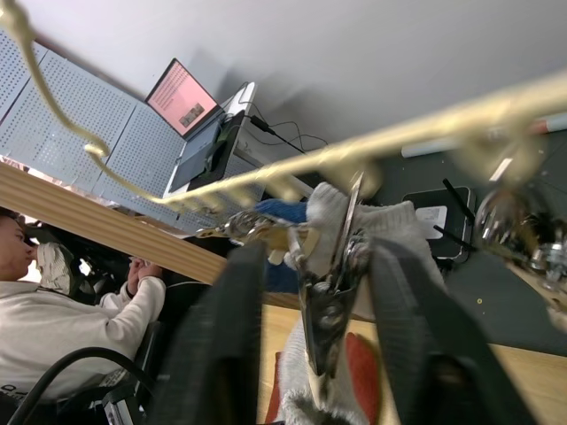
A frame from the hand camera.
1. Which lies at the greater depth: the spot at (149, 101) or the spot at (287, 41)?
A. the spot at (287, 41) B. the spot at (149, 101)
B.
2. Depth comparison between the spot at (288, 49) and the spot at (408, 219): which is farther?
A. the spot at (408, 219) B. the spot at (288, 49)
B.
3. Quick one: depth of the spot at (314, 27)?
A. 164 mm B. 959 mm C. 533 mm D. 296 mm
B.
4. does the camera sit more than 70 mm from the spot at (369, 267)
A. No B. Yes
B.
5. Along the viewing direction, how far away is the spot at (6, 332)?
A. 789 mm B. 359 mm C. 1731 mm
A.
